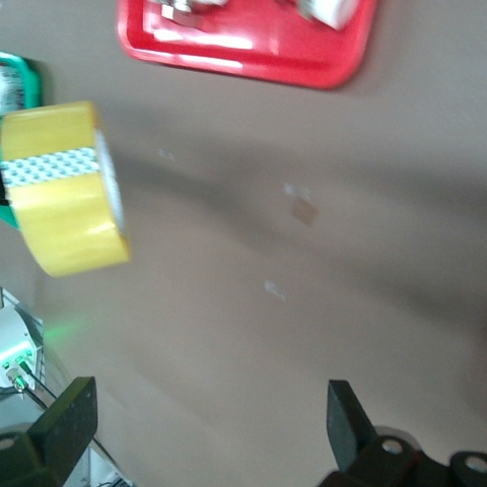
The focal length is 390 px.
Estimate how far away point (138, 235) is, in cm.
63.3
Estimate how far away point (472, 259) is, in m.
0.363
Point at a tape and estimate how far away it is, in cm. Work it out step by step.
Location: (60, 183)
Endpoints: (42, 107), (80, 271)
Span in the image = √((80 − 42)² + (271 − 107)²) = 168 px
True span ≈ 9.9 cm
Distance from the camera = focal length × true span ÷ span in the image = 390 × 9.9 ÷ 168 = 23.0 cm
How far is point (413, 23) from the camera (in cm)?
34.4
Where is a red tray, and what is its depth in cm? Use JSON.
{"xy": [261, 40], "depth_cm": 42.6}
